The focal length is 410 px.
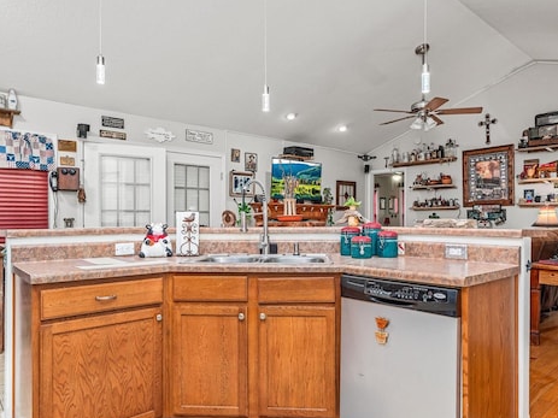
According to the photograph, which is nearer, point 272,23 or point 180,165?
point 272,23

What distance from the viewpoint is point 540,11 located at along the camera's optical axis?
3896 millimetres

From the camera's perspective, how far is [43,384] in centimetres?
180

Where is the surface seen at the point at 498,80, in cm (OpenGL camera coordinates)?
(342, 201, -615)

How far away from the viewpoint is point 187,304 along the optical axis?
2108 mm

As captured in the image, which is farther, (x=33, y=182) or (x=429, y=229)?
(x=33, y=182)

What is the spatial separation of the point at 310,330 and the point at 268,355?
252 mm

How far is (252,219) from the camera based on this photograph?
17.2ft

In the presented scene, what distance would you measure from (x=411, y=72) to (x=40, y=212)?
489cm

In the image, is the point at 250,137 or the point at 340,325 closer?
the point at 340,325

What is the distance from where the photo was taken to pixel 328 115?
616 cm

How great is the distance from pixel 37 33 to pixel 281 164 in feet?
12.4

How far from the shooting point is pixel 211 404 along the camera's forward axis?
6.95 feet

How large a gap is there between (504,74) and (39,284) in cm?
661

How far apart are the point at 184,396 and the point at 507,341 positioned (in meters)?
1.63

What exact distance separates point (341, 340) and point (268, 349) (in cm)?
38

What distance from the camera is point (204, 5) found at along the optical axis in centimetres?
363

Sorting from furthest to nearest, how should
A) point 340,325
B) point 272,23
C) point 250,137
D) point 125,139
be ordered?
point 250,137
point 125,139
point 272,23
point 340,325

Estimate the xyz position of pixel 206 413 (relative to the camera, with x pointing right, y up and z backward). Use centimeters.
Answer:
(-37, -106, -212)

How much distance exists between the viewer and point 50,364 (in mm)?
1811

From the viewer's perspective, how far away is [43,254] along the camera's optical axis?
226 cm

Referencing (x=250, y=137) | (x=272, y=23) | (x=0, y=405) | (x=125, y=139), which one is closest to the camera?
(x=0, y=405)

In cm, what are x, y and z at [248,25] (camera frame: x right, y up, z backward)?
(-29, 180, -400)
